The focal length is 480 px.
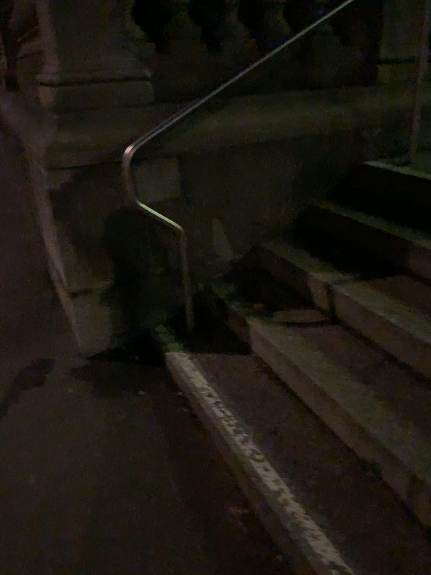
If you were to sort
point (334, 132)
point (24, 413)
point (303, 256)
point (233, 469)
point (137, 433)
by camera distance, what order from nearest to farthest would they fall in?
1. point (233, 469)
2. point (137, 433)
3. point (24, 413)
4. point (303, 256)
5. point (334, 132)

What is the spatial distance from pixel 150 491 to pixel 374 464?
74 cm

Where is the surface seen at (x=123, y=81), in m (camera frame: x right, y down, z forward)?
(-0.39, -0.86, 2.04)

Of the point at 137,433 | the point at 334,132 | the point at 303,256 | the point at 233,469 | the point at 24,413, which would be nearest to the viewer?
the point at 233,469

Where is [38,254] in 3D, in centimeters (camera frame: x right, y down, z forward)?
(-122, -19, 331)

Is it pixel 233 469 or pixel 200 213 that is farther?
pixel 200 213

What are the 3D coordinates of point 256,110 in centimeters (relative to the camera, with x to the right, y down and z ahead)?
(20, -83, 230)

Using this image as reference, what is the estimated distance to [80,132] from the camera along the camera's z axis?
199 cm

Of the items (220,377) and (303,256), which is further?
(303,256)

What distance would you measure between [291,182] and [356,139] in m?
0.45

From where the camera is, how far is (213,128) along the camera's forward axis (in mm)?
2215

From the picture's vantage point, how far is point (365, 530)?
128 cm

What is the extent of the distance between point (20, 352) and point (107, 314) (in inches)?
19.4

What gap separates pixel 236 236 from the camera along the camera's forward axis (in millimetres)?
2438

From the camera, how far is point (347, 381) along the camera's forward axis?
163 centimetres

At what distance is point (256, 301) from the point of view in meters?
2.26

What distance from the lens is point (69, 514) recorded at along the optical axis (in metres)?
1.55

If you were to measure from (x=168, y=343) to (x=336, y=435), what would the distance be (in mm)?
928

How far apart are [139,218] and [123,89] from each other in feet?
1.79

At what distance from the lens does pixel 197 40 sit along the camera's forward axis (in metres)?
2.19

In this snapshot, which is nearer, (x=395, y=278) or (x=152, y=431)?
(x=152, y=431)

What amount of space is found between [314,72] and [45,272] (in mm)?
2033

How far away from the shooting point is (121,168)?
200 cm
